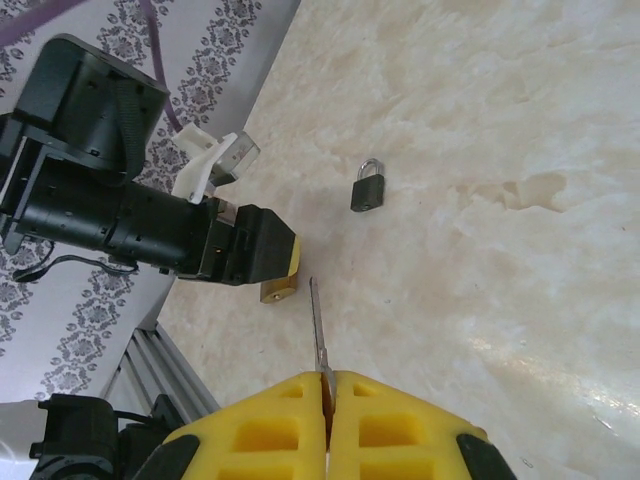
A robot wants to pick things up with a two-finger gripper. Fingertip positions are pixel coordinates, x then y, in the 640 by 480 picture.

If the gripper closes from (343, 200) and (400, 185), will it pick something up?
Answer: Yes

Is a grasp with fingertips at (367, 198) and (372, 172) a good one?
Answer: No

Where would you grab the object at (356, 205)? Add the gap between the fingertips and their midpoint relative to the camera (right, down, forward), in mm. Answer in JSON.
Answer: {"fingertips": [[349, 196], [393, 185]], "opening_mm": 53, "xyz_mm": [47, -49, 365]}

